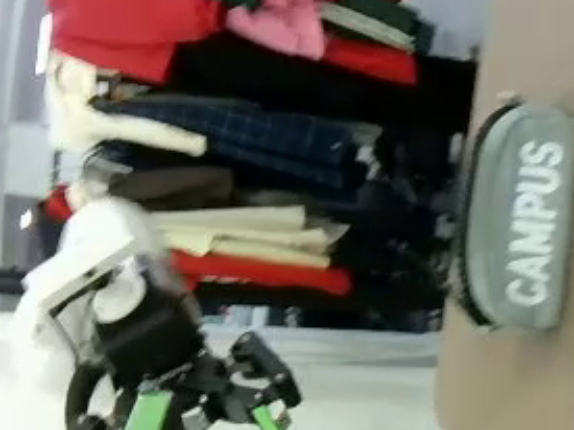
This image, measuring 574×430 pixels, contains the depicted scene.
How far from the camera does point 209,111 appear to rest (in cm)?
177.8

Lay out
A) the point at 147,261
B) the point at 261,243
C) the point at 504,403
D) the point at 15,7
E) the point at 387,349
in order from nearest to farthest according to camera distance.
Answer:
1. the point at 147,261
2. the point at 504,403
3. the point at 261,243
4. the point at 387,349
5. the point at 15,7

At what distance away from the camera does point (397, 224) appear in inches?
120.22

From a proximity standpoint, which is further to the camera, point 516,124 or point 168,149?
point 168,149

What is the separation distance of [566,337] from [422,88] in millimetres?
1322

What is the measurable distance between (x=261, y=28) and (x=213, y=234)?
54.7 cm

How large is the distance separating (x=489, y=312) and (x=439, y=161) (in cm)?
252.1

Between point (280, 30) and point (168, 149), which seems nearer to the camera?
point (280, 30)

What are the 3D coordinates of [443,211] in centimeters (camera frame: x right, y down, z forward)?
(65.2, -1.2, 311.6)

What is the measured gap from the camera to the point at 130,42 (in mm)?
1699

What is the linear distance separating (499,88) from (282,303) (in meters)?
1.441

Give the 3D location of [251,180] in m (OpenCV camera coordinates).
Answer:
(-0.091, -0.087, 1.915)

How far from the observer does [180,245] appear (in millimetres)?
1910

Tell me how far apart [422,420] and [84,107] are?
116.7 cm

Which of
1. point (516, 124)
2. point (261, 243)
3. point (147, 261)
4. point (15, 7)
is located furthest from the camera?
point (15, 7)

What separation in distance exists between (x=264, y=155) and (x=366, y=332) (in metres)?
0.882

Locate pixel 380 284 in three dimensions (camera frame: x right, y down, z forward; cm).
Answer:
(32.9, 24.8, 265.4)

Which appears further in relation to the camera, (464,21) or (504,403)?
(464,21)

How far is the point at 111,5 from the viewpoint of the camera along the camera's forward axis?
65.37 inches

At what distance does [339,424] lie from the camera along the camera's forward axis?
73.55 inches

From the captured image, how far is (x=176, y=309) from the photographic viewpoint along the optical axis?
50.3 centimetres

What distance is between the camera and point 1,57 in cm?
494.0

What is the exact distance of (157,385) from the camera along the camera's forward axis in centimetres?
49.5
